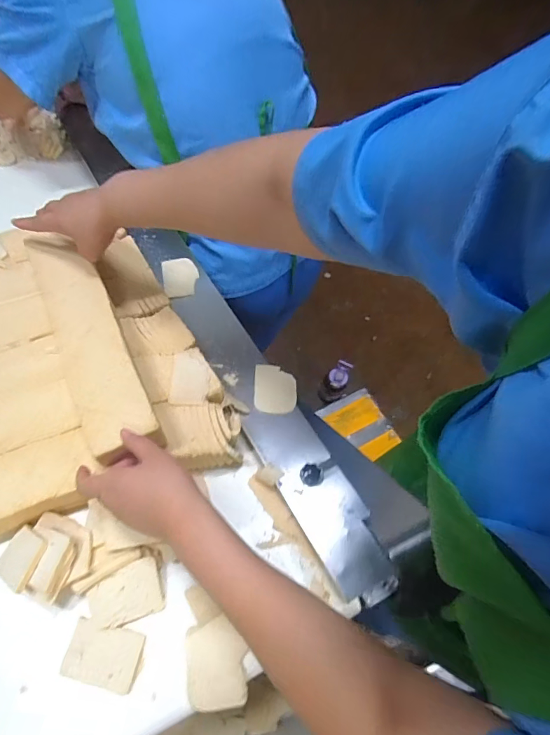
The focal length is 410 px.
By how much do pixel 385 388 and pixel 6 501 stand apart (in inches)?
58.70

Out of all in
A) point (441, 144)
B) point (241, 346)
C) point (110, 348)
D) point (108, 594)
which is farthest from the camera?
point (241, 346)

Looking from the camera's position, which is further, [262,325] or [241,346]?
[262,325]

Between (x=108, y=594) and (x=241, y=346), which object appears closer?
(x=108, y=594)

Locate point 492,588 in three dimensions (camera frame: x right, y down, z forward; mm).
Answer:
(119, 126, 232)

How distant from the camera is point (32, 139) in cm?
81.5

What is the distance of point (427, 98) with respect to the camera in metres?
0.284

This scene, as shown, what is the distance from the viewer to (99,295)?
0.507 meters

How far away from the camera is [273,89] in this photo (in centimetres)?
68.1

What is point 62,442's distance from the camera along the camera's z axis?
0.454 m

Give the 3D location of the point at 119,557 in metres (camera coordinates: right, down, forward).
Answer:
(-0.170, 0.208, 0.408)

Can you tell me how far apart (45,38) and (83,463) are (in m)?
0.598

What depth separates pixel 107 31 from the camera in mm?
585

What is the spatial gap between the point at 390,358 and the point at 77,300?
1396mm

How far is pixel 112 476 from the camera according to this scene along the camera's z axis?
36.7 centimetres

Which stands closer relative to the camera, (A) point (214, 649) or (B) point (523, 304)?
(B) point (523, 304)

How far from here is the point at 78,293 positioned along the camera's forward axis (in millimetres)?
524

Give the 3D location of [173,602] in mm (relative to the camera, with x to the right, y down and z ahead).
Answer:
(-114, 263, 418)

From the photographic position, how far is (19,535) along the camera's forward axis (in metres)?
0.425

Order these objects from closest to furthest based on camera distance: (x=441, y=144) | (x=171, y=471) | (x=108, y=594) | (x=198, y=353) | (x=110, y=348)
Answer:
1. (x=441, y=144)
2. (x=171, y=471)
3. (x=108, y=594)
4. (x=110, y=348)
5. (x=198, y=353)

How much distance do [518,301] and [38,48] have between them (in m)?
0.727

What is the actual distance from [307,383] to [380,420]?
41.3cm

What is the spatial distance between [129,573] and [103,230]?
0.381m
